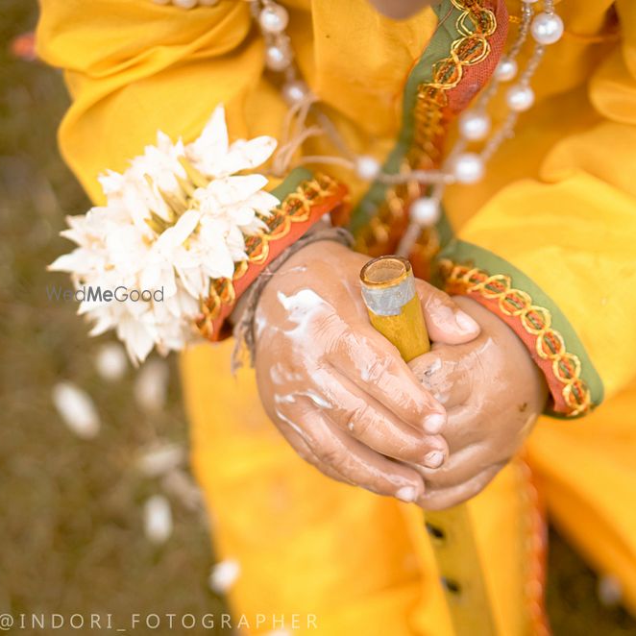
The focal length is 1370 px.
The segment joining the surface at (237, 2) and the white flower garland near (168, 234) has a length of 102 millimetres.
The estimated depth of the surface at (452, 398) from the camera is 468 millimetres.
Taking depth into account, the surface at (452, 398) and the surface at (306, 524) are 156 millimetres apart.
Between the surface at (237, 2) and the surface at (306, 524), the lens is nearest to the surface at (237, 2).
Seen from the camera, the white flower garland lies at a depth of 467 millimetres.
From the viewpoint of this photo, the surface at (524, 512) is 628 millimetres away.
